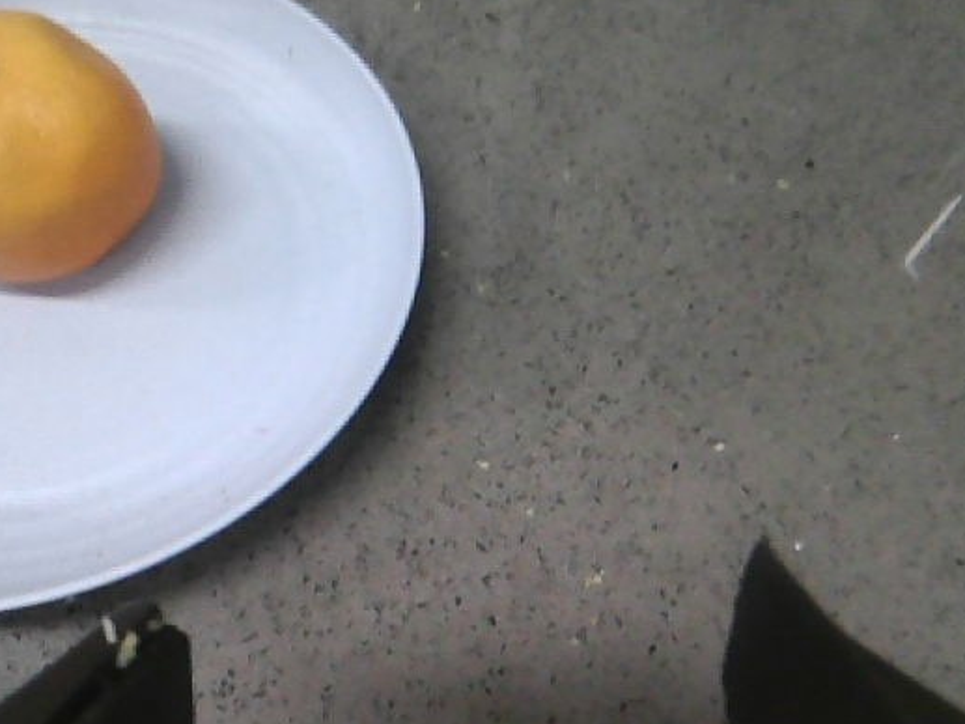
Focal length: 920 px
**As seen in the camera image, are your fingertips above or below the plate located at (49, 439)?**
The fingertips appear below the plate located at (49, 439) in the camera image.

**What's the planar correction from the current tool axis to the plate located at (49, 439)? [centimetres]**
The sideways and vertical offset from the gripper's axis to the plate located at (49, 439) is 10.8 cm to the left and 2.5 cm down.

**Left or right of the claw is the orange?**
To reach the orange, the hand has to go left.

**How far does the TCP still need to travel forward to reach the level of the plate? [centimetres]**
The approach-axis offset between the TCP and the plate is 13.3 cm.

